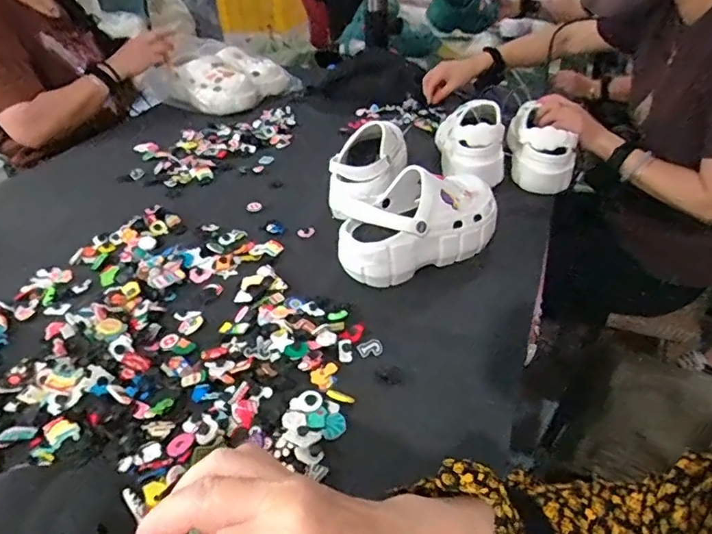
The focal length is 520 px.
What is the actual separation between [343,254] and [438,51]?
178.8 cm

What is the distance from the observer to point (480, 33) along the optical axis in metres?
2.001

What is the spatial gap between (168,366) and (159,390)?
3.5cm

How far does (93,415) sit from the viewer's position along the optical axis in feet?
1.722

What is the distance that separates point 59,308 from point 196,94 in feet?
2.434

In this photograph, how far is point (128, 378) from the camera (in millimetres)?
568

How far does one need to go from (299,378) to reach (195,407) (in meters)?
0.109

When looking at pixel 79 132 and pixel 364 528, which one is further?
pixel 79 132

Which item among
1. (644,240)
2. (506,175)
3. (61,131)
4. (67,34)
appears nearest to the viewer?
(506,175)

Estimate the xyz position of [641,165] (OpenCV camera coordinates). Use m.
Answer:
(0.473, -0.169, 0.835)

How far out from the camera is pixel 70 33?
1.301 metres

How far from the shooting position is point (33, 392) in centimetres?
55.8

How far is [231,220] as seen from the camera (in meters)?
0.857

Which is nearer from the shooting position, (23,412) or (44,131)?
(23,412)

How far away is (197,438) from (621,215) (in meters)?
0.890

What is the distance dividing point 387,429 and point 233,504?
0.989 feet

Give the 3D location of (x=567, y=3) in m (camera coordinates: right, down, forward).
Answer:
(1.000, -1.244, 2.390)

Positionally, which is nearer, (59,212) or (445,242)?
(445,242)

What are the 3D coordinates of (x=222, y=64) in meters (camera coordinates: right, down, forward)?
(-0.338, -0.516, 1.333)

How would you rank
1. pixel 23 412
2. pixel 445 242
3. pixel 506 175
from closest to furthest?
pixel 23 412 → pixel 445 242 → pixel 506 175

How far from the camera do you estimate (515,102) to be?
1024 millimetres

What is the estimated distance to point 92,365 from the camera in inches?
22.50

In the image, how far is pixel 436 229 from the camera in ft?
2.250
